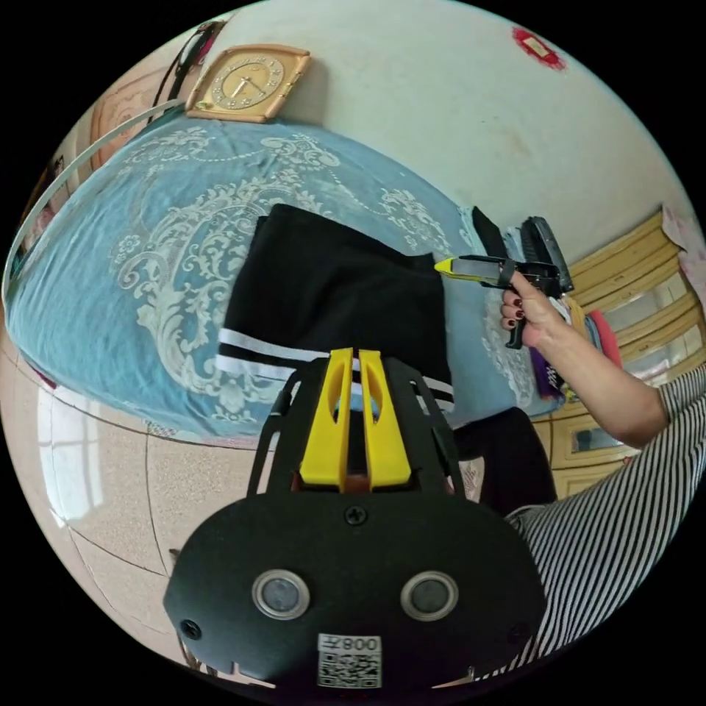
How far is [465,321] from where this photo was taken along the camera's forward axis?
609 mm

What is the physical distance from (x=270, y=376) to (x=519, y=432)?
2.591 ft

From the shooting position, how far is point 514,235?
1045 millimetres

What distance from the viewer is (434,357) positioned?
0.432 metres

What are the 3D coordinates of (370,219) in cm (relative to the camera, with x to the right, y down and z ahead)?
(3.8, -42.7, 54.1)

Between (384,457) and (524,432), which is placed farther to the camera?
(524,432)

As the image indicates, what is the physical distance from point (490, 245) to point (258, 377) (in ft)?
3.988

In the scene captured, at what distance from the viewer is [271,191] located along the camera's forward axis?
1.332 feet

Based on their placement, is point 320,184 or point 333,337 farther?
point 320,184

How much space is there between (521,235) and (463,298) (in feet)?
3.483

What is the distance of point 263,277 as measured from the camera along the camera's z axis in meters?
0.298

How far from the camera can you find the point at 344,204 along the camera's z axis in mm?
511

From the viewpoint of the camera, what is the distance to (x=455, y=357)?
0.533 m

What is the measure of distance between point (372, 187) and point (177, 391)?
33.57 inches

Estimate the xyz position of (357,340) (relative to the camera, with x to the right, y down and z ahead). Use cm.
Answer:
(0.0, -3.4, 35.1)

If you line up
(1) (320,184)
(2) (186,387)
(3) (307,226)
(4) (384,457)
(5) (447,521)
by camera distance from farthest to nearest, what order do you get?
(1) (320,184) > (3) (307,226) > (2) (186,387) > (4) (384,457) > (5) (447,521)

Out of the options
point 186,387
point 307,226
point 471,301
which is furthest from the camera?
point 471,301

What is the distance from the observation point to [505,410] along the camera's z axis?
659 millimetres

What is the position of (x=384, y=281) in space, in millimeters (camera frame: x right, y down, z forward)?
(57, -165, 410)

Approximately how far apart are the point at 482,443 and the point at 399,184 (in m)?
1.154

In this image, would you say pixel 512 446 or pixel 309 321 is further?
pixel 512 446

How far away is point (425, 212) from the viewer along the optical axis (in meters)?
0.745

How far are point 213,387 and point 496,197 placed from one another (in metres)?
1.740
